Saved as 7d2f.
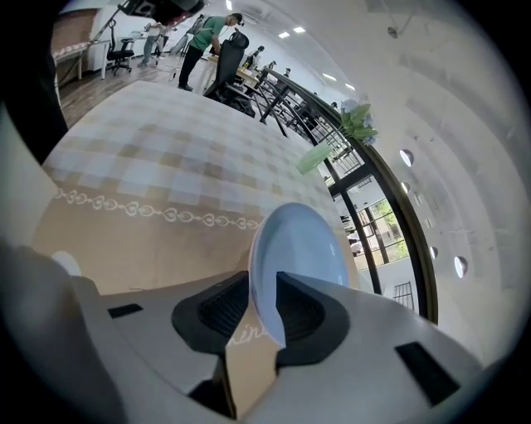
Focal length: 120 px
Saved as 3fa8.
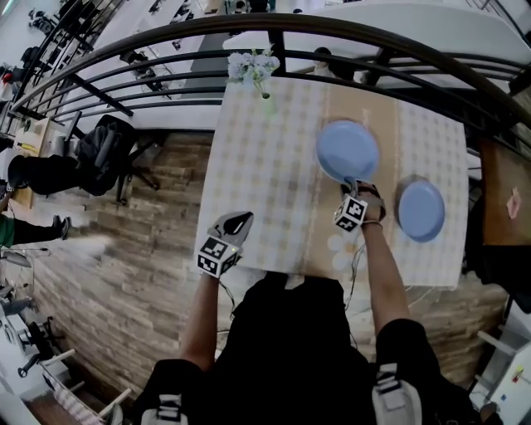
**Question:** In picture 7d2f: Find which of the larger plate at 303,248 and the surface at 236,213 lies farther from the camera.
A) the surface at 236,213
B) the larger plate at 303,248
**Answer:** B)

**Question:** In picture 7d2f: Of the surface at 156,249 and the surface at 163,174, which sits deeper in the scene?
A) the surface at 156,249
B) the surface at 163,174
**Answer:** B)

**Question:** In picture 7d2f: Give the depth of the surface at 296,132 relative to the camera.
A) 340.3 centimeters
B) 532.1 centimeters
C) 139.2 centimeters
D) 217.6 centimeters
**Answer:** A)

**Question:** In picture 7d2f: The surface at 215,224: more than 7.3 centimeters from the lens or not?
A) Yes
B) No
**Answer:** A)

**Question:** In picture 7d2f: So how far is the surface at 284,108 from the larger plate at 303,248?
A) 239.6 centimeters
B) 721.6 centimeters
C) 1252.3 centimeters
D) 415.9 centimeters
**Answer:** D)

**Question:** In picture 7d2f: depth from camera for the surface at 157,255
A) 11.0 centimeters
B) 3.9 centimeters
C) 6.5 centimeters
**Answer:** A)

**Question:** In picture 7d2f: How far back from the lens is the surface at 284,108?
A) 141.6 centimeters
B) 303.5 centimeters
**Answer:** B)

